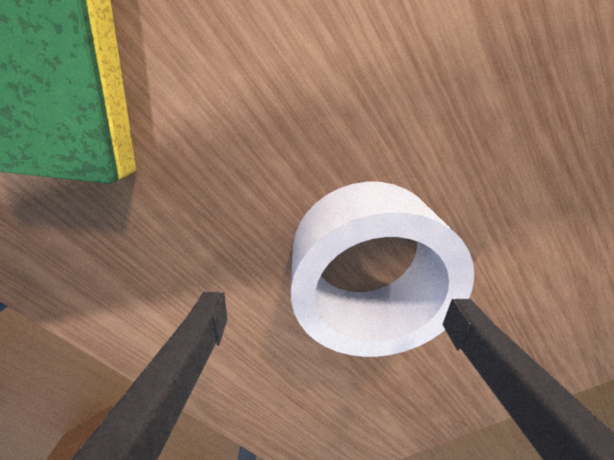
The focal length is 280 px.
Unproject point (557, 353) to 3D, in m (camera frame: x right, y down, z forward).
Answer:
(0.230, 0.113, 0.260)

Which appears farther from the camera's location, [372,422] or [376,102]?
[372,422]

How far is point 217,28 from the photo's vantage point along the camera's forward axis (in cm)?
14.2

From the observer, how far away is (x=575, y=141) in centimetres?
17.2

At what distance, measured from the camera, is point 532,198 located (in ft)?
0.618

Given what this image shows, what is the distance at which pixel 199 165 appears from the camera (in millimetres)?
173

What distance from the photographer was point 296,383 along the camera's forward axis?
0.272 meters

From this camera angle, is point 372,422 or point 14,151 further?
point 372,422

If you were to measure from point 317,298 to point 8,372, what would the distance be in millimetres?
2284

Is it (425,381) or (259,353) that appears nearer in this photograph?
(259,353)

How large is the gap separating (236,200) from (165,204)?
0.047 meters

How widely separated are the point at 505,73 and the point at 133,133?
0.691ft

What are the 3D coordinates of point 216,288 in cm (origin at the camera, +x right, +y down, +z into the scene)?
(-7.0, 4.5, 21.7)

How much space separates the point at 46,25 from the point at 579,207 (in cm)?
31.2

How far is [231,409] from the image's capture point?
288 mm

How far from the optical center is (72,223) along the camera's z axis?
189mm

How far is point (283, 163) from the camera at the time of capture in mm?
174
